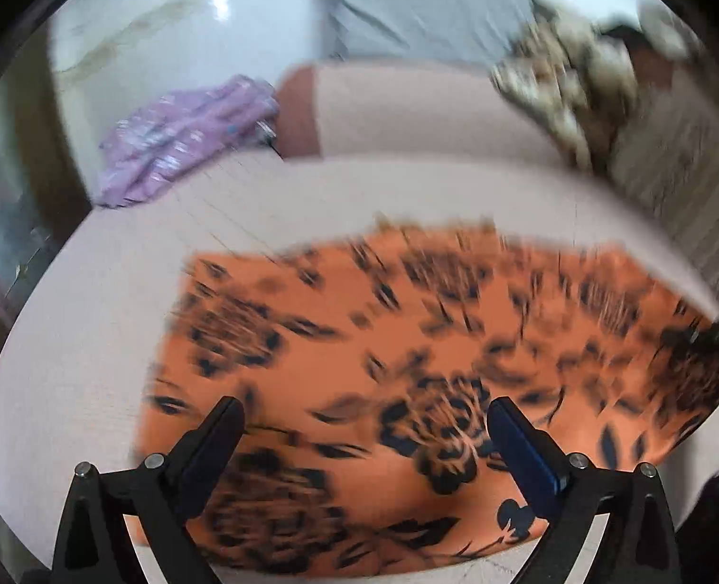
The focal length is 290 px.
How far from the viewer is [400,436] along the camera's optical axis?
0.139 m

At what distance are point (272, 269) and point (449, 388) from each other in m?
0.176

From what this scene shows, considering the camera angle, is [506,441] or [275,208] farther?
[275,208]

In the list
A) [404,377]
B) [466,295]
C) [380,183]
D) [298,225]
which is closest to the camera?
[404,377]

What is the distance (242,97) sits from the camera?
50.9 cm

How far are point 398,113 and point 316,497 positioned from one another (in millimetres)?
629

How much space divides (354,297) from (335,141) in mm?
456

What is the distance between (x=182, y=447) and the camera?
67 millimetres

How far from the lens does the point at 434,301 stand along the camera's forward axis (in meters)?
0.218

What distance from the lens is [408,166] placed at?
1.667ft

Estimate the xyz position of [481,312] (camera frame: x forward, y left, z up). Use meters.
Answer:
(0.210, -0.094, -0.015)

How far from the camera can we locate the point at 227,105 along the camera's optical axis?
1.633 feet

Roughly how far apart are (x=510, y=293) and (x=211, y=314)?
24.5 centimetres

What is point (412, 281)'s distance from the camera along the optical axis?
0.235m

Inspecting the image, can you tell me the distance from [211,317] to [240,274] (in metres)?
0.053

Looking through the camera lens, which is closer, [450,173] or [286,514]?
[286,514]

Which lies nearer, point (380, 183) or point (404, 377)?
point (404, 377)

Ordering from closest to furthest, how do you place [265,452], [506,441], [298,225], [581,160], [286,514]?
1. [506,441]
2. [286,514]
3. [265,452]
4. [298,225]
5. [581,160]

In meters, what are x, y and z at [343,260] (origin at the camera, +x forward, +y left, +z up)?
(0.260, 0.014, 0.028)

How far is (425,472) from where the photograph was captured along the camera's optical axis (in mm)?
123

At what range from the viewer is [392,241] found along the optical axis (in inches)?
11.07

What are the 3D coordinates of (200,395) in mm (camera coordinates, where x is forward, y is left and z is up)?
(156, 101, -63)

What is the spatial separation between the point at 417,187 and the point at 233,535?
462mm
